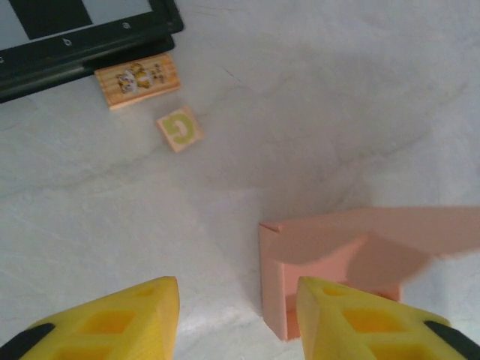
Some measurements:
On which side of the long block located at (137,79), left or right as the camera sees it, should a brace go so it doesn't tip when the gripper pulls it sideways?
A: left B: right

B

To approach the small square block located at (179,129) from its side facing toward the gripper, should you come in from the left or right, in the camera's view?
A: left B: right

B

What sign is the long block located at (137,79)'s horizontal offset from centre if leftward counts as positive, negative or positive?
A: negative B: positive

B

